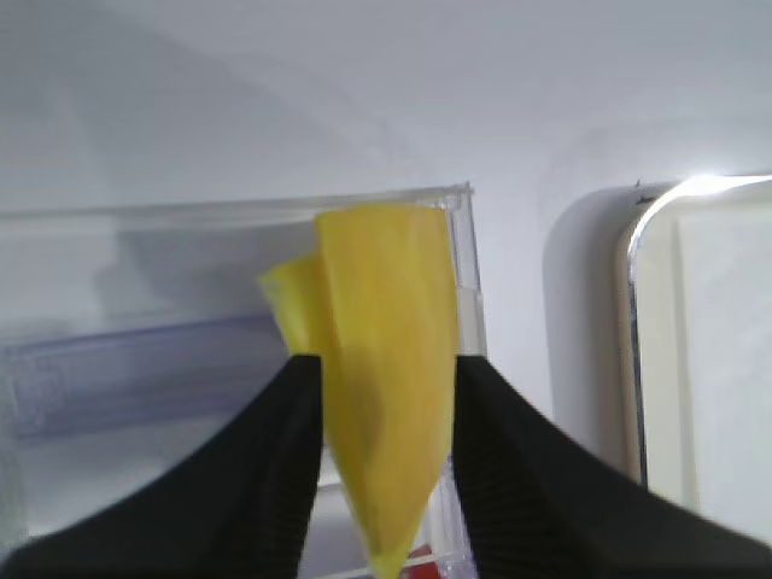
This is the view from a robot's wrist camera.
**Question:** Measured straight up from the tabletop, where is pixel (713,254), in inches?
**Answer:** Its height is 0.0 inches.

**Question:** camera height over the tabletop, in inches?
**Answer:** It's 8.7 inches up.

